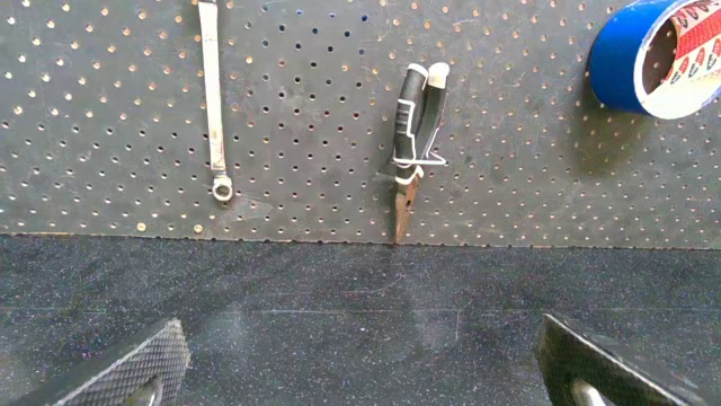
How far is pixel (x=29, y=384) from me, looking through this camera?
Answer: About 22.3 cm.
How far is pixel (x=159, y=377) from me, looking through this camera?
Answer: About 8.4 cm.
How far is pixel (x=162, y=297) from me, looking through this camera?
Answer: About 29.1 cm.
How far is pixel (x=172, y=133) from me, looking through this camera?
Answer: About 31.0 cm.
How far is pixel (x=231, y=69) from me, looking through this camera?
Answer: About 29.4 cm.
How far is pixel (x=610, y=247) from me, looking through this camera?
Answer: About 41.3 cm.
